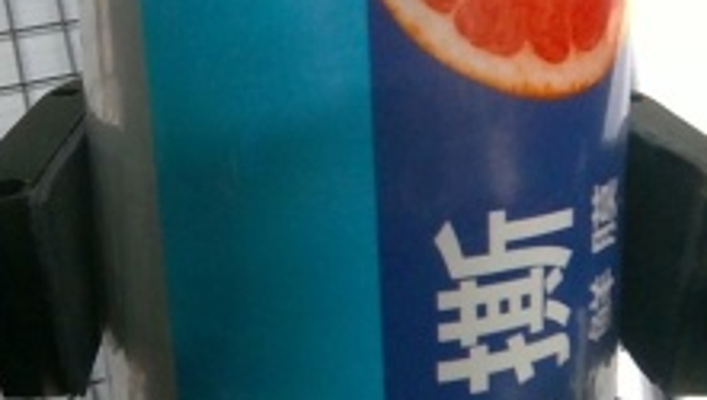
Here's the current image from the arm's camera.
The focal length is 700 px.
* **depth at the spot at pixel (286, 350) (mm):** 68
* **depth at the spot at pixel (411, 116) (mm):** 66
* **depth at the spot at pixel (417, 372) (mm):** 70
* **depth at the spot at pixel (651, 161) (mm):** 91
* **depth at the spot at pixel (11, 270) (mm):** 75
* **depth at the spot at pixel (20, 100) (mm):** 173
